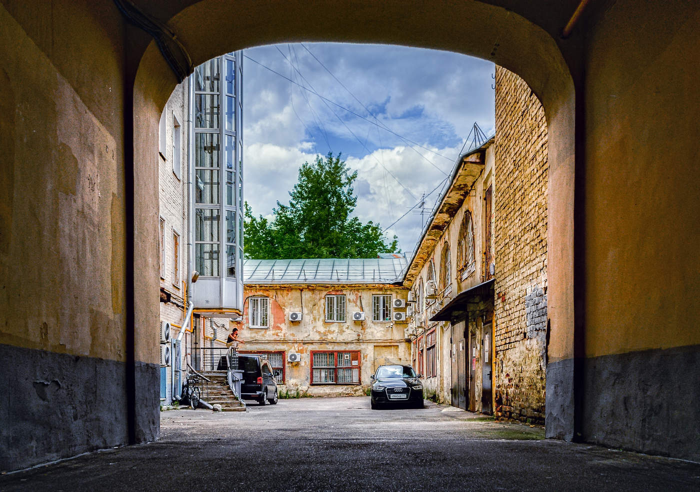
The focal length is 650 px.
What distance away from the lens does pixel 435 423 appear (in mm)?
11508

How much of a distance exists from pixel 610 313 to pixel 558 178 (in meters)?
1.96

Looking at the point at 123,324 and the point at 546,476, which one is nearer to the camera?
the point at 546,476

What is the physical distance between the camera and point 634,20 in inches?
227

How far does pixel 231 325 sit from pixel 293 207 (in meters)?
14.1

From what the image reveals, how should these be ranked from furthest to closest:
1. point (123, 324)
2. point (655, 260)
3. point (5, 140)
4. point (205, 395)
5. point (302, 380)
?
point (302, 380), point (205, 395), point (123, 324), point (655, 260), point (5, 140)

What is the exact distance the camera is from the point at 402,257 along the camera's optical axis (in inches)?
1614

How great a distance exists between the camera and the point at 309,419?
546 inches

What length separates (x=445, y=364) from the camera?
21.2 m

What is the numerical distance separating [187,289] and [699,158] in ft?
54.8

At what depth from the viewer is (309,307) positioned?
35094mm

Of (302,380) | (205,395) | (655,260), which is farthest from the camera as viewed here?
(302,380)

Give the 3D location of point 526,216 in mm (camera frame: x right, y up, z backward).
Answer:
(2861, 478, -10562)

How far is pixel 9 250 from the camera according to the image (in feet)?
14.4

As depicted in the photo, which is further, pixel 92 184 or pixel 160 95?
pixel 160 95

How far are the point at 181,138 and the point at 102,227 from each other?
43.0 ft

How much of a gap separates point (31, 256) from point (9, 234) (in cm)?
35

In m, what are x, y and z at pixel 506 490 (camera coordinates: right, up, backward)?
(0.92, -1.44, -3.85)

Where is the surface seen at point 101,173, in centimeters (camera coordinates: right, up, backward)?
(-238, 69, -624)

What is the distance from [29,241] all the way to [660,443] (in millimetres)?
5049

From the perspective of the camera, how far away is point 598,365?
6.35m

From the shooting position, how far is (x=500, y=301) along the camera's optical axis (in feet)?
41.3
